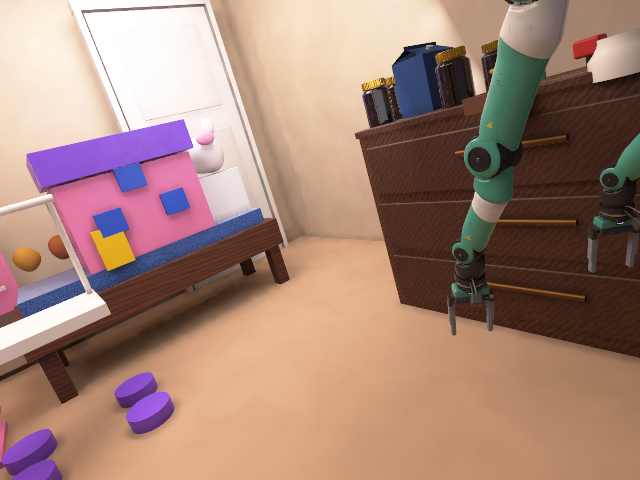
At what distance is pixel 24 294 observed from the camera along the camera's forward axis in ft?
6.858

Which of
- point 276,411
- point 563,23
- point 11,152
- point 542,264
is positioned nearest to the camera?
point 563,23

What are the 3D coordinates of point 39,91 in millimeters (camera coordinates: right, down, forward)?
(-1919, -1016, 2668)

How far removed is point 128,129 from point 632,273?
2.998m

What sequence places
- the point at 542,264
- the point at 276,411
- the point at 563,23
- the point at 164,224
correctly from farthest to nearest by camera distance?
the point at 164,224
the point at 276,411
the point at 542,264
the point at 563,23

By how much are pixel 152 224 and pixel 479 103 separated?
1.835 metres

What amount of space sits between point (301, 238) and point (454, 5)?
237.5 centimetres

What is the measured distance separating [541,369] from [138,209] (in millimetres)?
2066

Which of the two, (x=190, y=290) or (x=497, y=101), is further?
(x=190, y=290)

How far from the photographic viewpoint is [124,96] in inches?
111.24

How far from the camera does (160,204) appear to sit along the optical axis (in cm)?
226.8

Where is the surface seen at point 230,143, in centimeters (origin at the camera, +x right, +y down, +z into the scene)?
(-76.2, -82.1, 331.8)

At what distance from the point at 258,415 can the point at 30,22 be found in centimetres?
296.2

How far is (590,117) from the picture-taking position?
3.489 feet

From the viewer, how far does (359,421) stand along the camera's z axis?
1300mm

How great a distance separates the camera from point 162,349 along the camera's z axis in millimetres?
2292

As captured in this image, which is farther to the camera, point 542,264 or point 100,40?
point 100,40

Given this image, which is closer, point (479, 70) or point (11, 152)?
point (479, 70)

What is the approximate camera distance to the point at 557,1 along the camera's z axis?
0.572 metres

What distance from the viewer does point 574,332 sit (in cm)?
134.7

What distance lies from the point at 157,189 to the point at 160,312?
1.110 meters

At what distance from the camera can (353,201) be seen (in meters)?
3.125

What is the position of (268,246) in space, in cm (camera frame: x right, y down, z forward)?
(-35.1, 4.4, 266.0)
